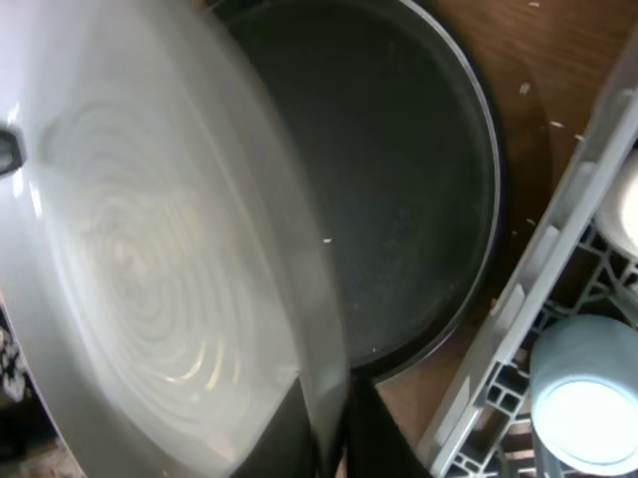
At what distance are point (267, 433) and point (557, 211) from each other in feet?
0.81

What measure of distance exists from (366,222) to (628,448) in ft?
0.74

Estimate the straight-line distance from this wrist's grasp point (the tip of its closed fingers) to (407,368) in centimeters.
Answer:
26.6

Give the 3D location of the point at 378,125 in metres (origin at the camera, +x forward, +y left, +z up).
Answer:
(0.352, -0.049, 0.093)

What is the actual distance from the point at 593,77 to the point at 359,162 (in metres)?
0.18

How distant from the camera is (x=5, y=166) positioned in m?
0.17

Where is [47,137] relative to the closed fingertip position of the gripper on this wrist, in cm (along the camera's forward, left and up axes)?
(7.3, 10.7, 7.4)

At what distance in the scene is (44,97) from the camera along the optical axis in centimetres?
16.2

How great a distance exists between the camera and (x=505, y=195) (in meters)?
0.31

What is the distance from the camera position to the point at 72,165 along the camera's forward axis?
165mm

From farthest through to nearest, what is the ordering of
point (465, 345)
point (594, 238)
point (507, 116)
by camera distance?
point (465, 345)
point (507, 116)
point (594, 238)

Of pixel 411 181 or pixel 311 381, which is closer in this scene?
pixel 311 381

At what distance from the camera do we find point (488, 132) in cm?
30.7

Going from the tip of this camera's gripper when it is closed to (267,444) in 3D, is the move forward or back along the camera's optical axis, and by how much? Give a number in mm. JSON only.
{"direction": "back", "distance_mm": 31}

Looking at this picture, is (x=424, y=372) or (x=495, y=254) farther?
(x=424, y=372)

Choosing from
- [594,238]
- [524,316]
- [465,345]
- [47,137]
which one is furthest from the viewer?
[465,345]

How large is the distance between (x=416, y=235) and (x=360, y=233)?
48mm

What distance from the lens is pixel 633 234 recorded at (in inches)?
8.08

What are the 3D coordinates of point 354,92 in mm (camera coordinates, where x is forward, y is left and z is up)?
(358, -30, 122)

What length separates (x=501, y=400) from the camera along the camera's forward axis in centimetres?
32.0

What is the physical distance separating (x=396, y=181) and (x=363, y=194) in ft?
0.10

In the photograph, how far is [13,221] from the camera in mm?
181

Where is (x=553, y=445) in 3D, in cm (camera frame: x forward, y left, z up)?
(22.6, -12.6, -11.1)

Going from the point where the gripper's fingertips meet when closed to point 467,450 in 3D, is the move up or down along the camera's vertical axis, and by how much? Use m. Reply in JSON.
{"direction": "down", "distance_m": 0.135}

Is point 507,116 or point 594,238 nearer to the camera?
point 594,238

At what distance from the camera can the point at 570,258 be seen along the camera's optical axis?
29.6cm

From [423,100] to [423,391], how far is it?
0.24 meters
